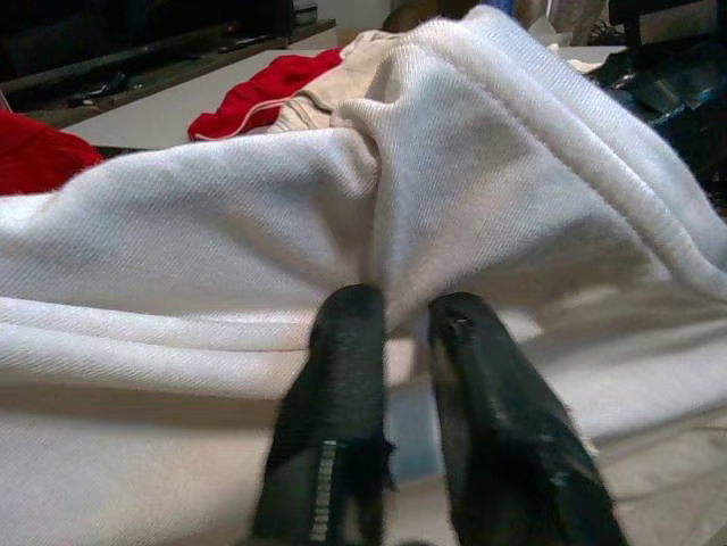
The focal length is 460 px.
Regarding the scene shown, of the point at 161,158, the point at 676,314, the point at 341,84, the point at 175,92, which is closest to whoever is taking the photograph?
the point at 161,158

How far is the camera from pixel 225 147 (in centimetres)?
8.3

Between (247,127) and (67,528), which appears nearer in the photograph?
(67,528)

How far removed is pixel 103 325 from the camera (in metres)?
0.09

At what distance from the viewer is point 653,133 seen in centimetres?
9.0

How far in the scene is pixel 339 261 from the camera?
10.0 cm

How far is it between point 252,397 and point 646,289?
0.292 feet

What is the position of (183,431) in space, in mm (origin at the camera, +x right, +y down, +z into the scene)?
(-43, 35, 106)

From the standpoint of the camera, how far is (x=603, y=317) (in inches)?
4.27

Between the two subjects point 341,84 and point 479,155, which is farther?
point 341,84

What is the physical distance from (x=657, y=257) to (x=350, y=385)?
69mm

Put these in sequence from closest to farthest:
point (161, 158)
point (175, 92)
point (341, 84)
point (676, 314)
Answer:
point (161, 158), point (676, 314), point (341, 84), point (175, 92)

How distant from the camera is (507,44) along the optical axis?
3.30 inches

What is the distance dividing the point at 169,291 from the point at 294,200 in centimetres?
3.1

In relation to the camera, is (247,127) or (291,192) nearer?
(291,192)

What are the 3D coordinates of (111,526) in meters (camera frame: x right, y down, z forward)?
(-0.058, 0.056, 0.104)

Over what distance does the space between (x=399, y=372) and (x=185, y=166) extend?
6.0cm

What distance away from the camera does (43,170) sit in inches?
20.53

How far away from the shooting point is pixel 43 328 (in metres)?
0.08

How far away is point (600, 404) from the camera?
0.407 ft

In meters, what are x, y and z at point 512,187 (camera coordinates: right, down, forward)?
(0.027, -0.017, 0.085)

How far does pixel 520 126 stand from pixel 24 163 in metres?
0.60

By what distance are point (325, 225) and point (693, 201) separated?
7.8 cm
